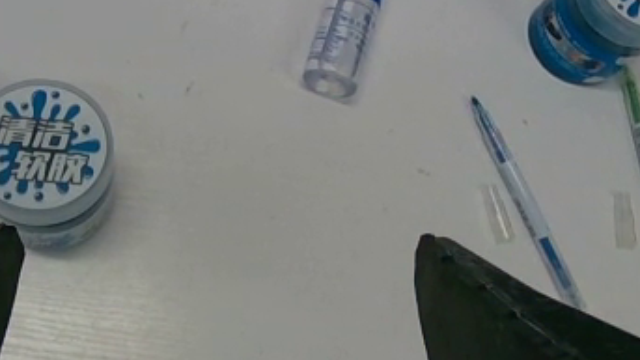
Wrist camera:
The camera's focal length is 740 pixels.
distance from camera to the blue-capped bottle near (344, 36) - 16 in.
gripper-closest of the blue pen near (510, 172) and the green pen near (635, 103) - The blue pen.
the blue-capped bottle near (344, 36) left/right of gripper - Right.
